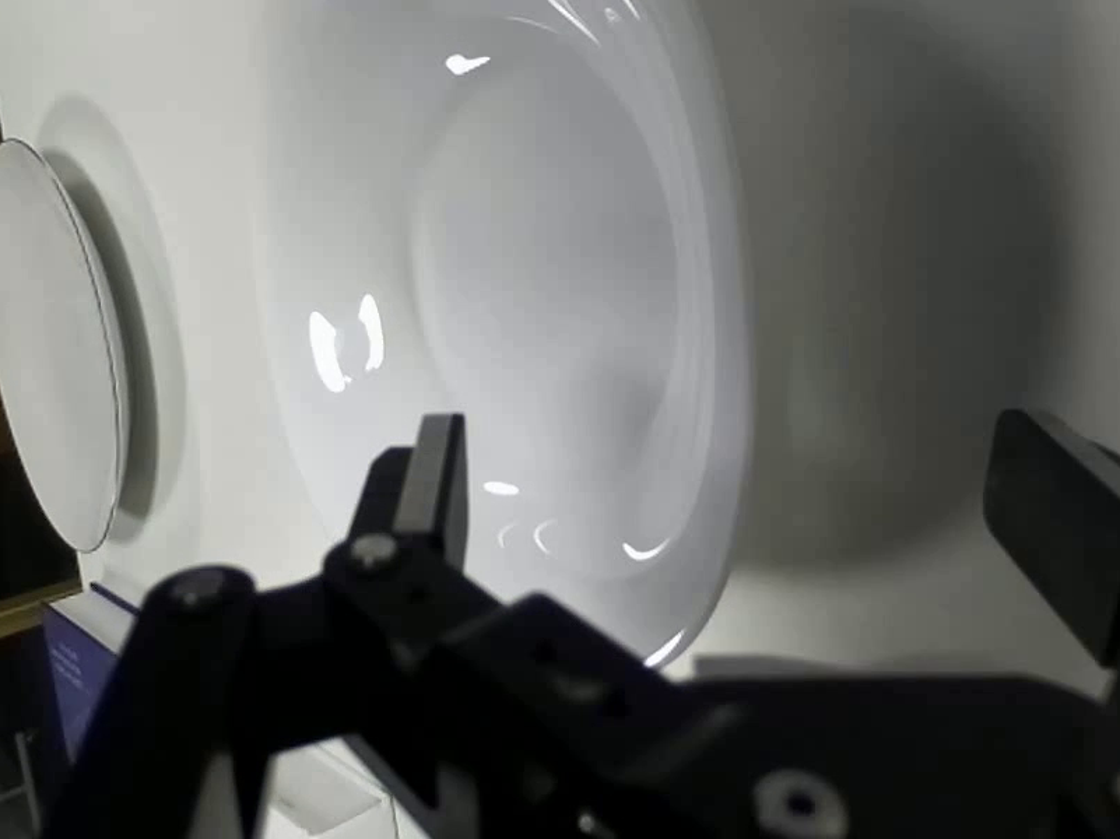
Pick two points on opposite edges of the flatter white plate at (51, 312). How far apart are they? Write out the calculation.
True span ≈ 24.9 cm
Edges: (20, 142), (92, 548)
Span in pixels = √((92 - 20)² + (548 - 142)²) = 412 px
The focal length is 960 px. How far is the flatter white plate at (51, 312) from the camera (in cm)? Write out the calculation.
Depth = focal length × true span / span in pixels = 960 × 24.9 / 412 = 58.0 cm
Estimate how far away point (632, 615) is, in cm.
25.1
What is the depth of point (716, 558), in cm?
21.2
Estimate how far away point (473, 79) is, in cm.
28.2
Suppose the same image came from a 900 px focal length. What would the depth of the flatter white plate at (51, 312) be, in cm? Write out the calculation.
Depth = focal length × true span / span in pixels = 900 × 24.9 / 412 = 54.4 cm
